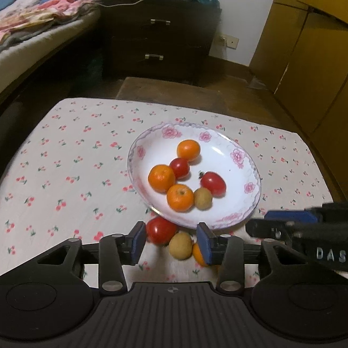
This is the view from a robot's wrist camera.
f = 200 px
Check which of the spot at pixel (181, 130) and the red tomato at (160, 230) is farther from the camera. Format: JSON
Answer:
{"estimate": "spot at pixel (181, 130)"}
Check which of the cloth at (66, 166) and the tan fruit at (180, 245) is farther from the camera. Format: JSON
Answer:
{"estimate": "cloth"}
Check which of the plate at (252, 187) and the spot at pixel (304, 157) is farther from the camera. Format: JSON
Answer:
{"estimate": "spot at pixel (304, 157)"}
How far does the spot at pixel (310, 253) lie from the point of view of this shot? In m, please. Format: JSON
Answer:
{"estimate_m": 0.095}
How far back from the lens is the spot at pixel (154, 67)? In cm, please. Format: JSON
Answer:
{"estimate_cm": 95.8}
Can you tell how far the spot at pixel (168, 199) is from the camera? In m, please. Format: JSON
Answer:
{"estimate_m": 0.235}
